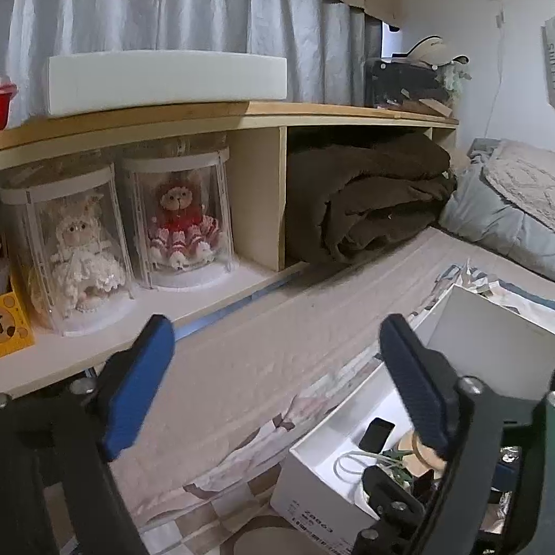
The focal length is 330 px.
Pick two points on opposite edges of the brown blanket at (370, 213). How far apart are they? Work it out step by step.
Actual span ~ 19.3 cm
Edge pixels: (359, 146), (376, 251)
Span in pixels = sqrt((376 - 359)**2 + (251 - 146)**2) = 106 px
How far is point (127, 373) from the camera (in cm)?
8.0
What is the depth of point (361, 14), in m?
0.984
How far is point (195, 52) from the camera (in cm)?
26.9
